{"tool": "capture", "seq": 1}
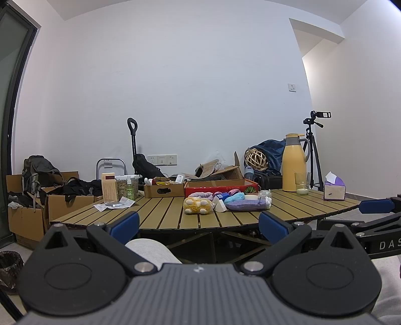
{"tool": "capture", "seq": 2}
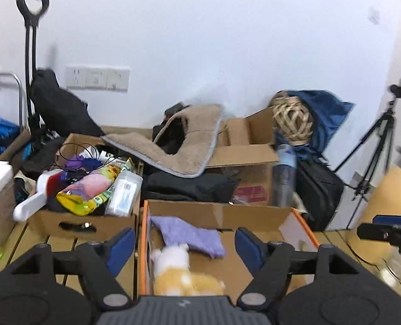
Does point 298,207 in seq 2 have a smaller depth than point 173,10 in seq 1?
Yes.
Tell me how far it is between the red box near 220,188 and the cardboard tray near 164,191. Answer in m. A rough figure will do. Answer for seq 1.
0.32 m.
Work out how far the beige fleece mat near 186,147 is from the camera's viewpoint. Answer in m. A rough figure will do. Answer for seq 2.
0.60 m.
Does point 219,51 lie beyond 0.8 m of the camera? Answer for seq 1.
Yes.
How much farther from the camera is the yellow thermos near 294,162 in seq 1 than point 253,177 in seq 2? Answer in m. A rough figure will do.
0.22 m.
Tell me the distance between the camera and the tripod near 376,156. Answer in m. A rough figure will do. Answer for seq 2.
0.88 m.
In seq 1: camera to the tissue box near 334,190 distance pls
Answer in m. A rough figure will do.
0.60 m.
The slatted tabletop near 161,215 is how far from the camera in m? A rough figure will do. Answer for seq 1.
0.62 m.
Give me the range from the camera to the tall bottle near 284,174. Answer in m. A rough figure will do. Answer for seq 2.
0.64 m.
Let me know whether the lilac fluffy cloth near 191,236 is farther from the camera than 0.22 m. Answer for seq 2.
Yes.
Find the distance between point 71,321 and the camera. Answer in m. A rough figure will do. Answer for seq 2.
0.04 m.
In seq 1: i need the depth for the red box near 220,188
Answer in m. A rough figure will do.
0.78 m.
